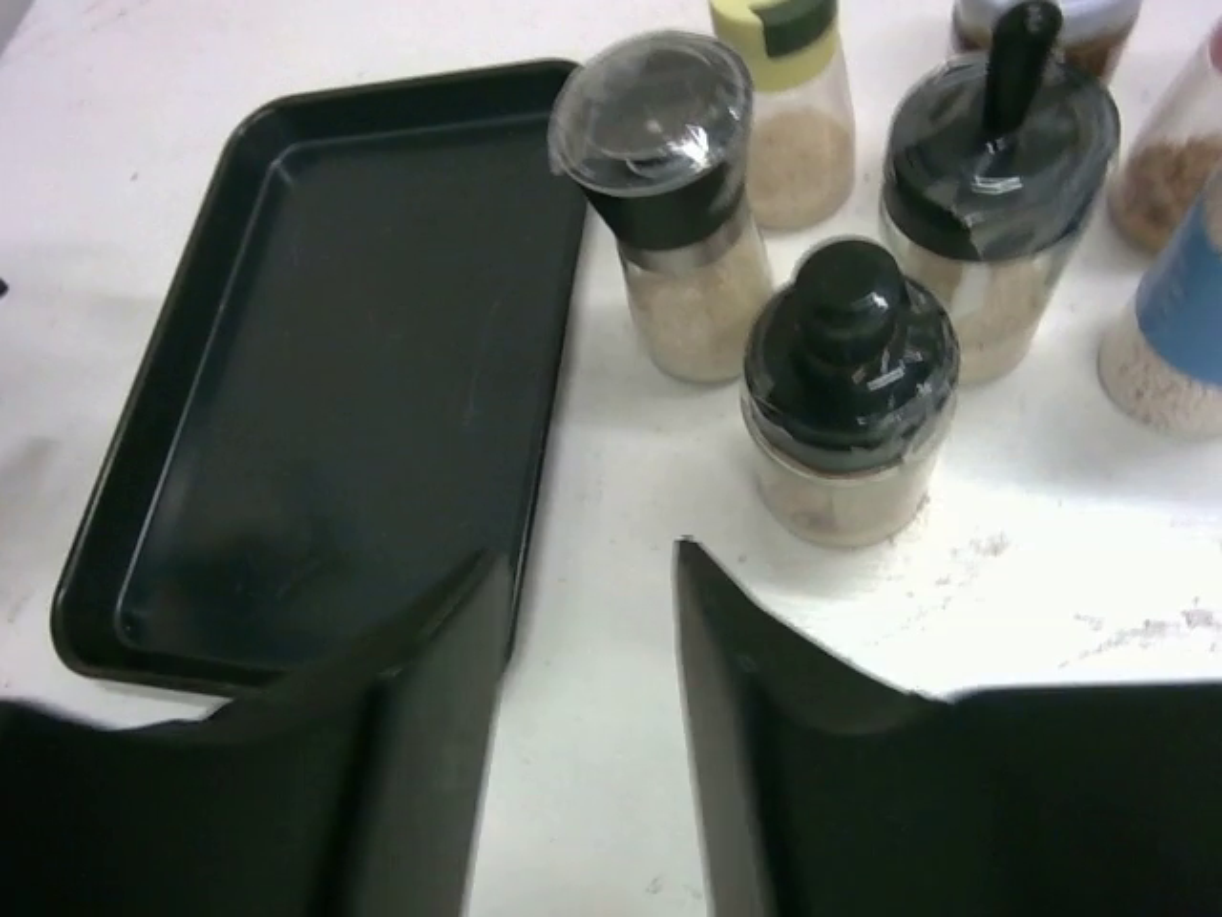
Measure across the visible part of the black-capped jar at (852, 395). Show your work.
Actual span ≈ 6.0 cm
Edge pixels: (747, 359), (947, 428)
Span in pixels = √((947 - 747)² + (428 - 359)²) = 212 px
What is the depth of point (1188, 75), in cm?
26.3
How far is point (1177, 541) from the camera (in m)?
0.26
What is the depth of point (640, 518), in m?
0.32
